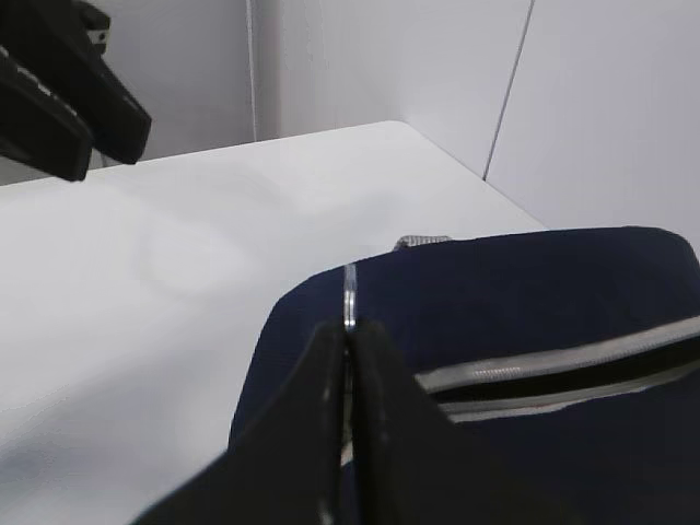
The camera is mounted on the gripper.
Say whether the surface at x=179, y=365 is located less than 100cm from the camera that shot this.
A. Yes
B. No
A
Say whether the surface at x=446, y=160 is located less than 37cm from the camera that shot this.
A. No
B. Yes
A
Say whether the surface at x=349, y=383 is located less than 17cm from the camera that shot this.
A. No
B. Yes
B
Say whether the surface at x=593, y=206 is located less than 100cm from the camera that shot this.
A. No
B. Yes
B
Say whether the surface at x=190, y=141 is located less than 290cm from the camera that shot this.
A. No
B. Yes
B
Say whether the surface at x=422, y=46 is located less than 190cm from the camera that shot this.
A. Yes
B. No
A
